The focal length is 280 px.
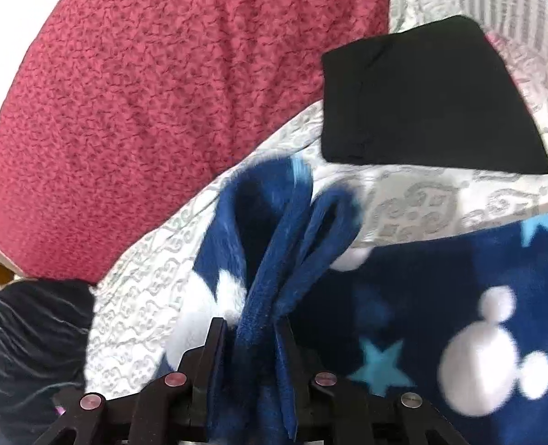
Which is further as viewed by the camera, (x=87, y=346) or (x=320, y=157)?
(x=87, y=346)

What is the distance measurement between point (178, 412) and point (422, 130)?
32.1 cm

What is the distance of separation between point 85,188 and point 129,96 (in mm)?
210

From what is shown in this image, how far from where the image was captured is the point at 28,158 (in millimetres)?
390

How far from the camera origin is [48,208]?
0.47 meters

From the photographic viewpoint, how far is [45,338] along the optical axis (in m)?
0.51

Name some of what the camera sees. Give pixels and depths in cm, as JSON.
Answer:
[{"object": "folded black garment", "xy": [422, 97], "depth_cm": 27.2}, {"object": "red fuzzy blanket", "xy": [181, 92], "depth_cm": 39.3}, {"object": "pants", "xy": [477, 321], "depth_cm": 15.2}]

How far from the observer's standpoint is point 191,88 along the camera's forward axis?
0.39m

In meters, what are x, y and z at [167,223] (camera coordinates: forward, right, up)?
(0.521, -0.205, 0.000)

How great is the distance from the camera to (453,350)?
0.501ft

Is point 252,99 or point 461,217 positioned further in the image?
point 252,99

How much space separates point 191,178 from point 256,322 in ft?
1.42

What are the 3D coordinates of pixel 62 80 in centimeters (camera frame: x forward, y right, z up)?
(33.2, -34.6, 25.4)

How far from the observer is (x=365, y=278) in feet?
0.74

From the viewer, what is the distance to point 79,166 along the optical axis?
1.417ft

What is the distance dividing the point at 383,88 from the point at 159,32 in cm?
32.5

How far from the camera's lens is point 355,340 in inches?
7.92

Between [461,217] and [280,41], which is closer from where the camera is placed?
[461,217]
